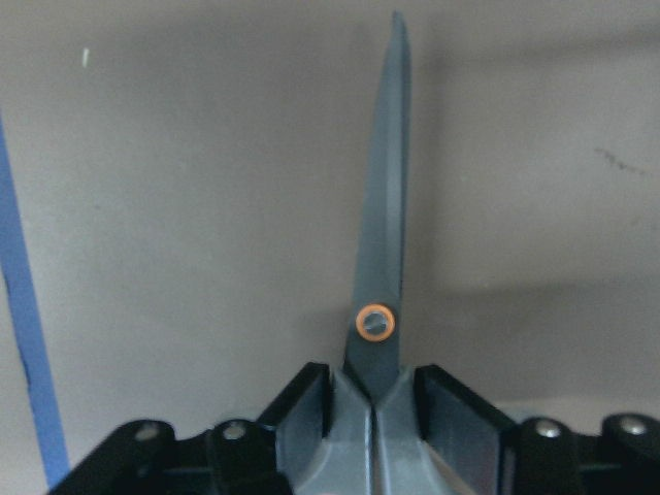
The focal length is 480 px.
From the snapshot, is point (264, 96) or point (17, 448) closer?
point (264, 96)

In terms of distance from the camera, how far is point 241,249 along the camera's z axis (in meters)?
0.15

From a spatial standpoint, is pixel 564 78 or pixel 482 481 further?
pixel 564 78

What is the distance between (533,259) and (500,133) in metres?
0.04

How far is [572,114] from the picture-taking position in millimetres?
139

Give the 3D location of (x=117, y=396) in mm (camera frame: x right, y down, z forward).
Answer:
(-73, 51, 160)

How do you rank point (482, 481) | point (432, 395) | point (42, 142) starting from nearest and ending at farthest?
point (482, 481)
point (432, 395)
point (42, 142)

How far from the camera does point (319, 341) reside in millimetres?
154

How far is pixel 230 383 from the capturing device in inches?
6.20

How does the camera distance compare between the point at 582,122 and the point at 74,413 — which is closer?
the point at 582,122

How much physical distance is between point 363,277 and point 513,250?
0.05 m

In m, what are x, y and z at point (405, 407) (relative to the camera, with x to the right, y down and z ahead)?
(0.019, 0.043, 0.128)

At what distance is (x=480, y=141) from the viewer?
14.2 centimetres

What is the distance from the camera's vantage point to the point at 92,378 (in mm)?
160

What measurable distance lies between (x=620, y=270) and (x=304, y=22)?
12.0 centimetres

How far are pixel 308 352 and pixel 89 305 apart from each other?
7.4 cm

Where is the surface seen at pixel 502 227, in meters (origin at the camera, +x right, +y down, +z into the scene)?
(0.051, -0.006, 0.145)

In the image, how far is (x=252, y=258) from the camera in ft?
0.49

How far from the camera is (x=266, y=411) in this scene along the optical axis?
109 mm

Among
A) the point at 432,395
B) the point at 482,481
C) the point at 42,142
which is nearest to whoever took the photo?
the point at 482,481

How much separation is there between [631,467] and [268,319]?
10.2 cm

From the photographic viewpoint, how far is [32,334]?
159 mm

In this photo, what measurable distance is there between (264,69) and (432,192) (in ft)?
0.20
